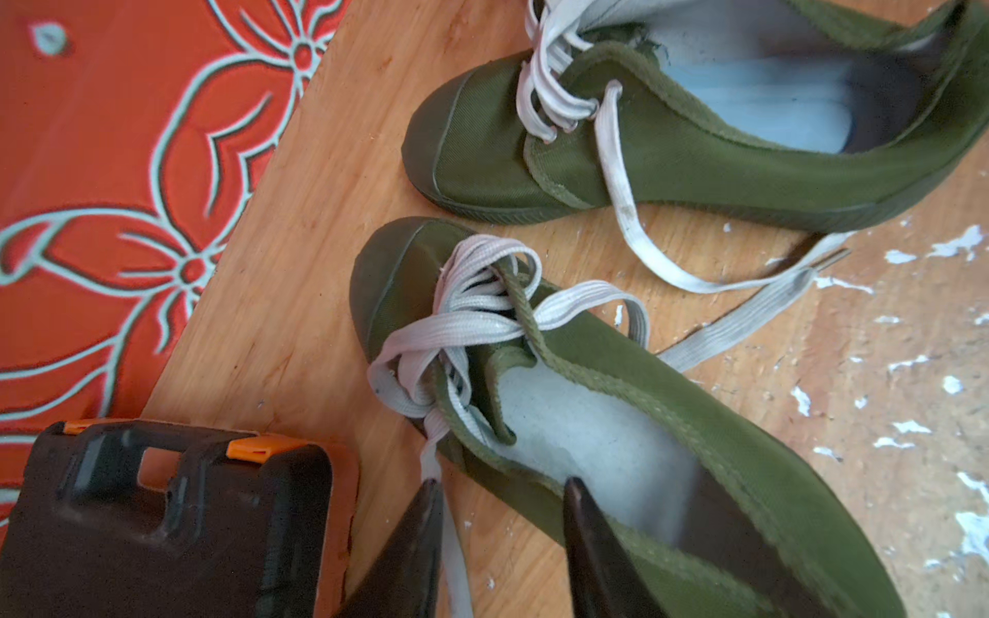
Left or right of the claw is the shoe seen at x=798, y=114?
It's right for the shoe seen at x=798, y=114.
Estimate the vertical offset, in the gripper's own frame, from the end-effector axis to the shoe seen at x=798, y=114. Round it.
Go 9 centimetres up.
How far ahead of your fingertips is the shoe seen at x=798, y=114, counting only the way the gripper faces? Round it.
Roughly 11 centimetres.
